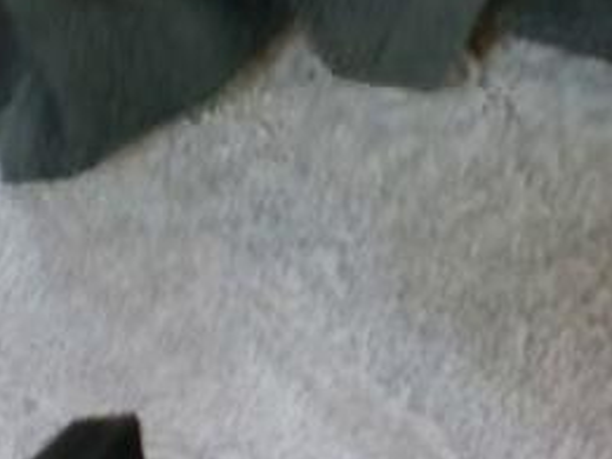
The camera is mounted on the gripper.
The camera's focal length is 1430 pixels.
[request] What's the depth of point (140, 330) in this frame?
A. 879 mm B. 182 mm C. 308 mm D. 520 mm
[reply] C.
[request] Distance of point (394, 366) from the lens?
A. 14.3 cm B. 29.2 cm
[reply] B.
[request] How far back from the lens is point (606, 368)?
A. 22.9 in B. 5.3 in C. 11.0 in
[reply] C.
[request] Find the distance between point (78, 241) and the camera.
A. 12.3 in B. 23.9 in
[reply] A.
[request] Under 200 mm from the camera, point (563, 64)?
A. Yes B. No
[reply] B.
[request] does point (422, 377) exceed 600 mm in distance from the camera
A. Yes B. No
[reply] B.
